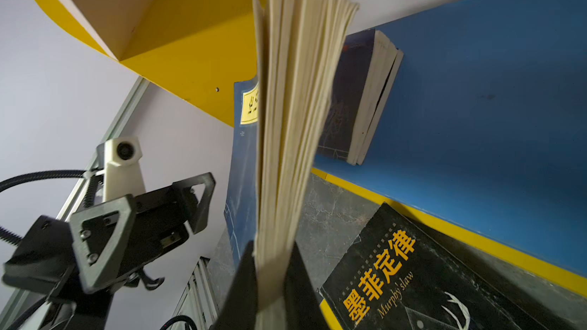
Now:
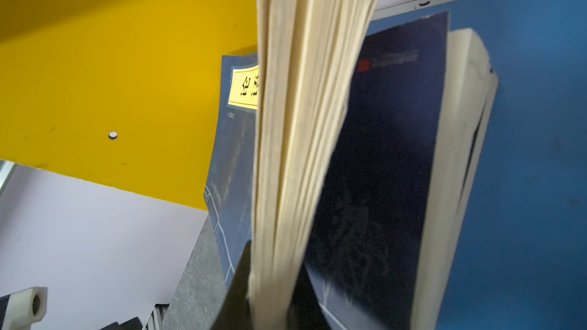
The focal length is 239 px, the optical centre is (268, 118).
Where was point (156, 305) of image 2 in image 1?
[201, 257]
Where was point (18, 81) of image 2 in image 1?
[183, 57]
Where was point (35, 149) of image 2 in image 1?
[186, 90]
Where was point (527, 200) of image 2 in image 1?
[403, 95]
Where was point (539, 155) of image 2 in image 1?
[410, 78]
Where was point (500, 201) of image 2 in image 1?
[395, 98]
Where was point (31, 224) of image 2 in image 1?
hidden
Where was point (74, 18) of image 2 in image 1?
[206, 29]
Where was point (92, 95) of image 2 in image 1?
[210, 67]
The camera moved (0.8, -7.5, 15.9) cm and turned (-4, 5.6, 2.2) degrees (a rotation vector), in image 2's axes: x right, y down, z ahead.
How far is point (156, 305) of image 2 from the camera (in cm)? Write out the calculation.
Match in image 1: (201, 257)
Lens distortion: small, but non-square pixels can throw off triangulation
Depth by eye ≈ 60.3 cm
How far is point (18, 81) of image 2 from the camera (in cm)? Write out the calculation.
Match in image 1: (183, 57)
Lens distortion: small
Corrected for the turn = (183, 57) rotated by (4, -5.6, -2.2) degrees = (151, 40)
Parallax in x = 151 - 18 = 133 px
Pixels from centre = 151 - 268 = -117 px
Depth = (focal length * move right - pixels from centre * move ahead) / parallax = (239 * 0.8 - (-117) * 15.9) / 133 = (191.2 - (-1860.3)) / 133 = 2051.5 / 133 = 15.4 cm
